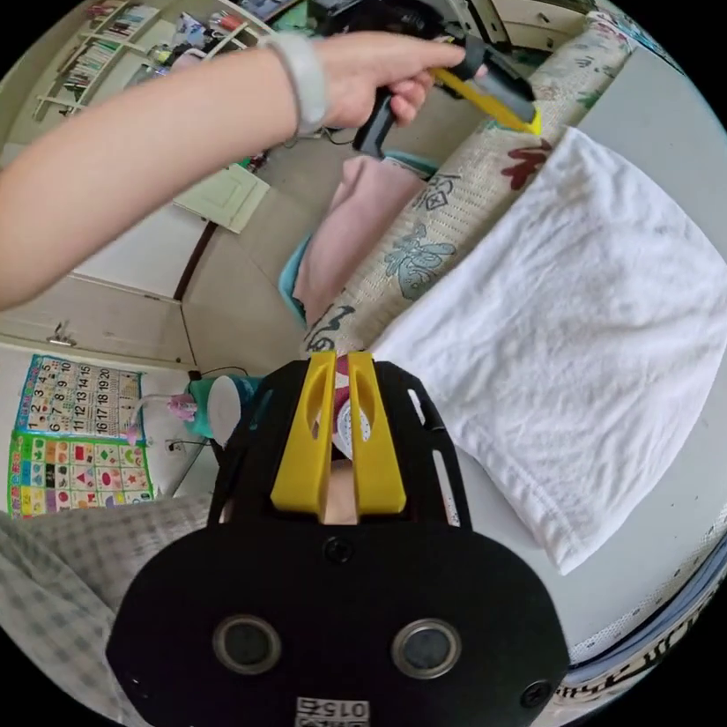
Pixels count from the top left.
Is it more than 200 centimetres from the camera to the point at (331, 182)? no
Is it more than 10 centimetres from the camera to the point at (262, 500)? no
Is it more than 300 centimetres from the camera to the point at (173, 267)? no
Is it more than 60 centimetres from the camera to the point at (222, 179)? yes
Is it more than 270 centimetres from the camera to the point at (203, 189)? no
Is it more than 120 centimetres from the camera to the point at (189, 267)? yes
